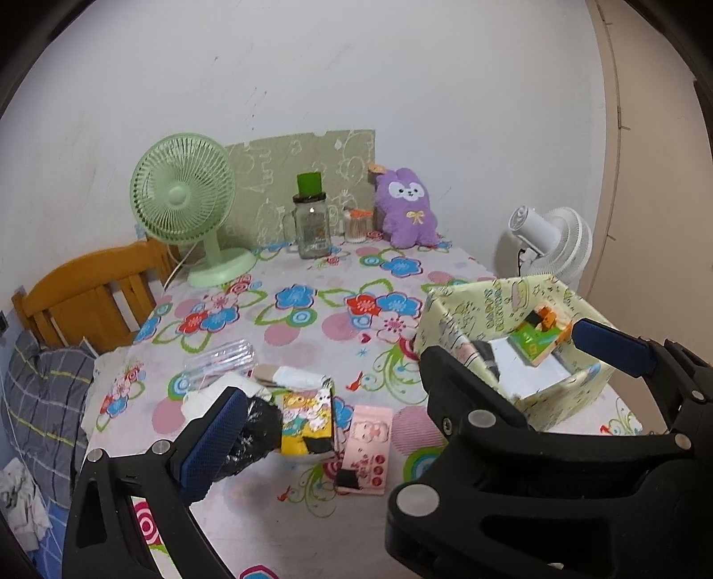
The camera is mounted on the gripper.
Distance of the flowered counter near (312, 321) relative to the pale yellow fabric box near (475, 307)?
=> ~9.2 inches.
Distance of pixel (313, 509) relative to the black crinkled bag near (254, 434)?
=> ~3.3 inches.
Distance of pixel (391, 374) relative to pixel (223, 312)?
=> ~12.2 inches.
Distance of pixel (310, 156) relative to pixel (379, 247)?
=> ~11.4 inches.
